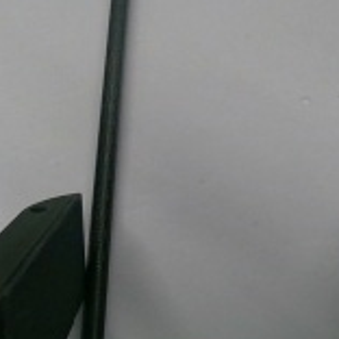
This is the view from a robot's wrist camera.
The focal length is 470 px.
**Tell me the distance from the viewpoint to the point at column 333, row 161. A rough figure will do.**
12 cm

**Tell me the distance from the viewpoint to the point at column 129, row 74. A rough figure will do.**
14 cm

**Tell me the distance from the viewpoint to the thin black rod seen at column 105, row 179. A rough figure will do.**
12 cm

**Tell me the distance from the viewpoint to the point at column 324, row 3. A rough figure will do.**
15 cm

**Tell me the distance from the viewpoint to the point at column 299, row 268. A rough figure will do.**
11 cm

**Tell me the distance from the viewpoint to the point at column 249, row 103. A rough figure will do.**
13 cm

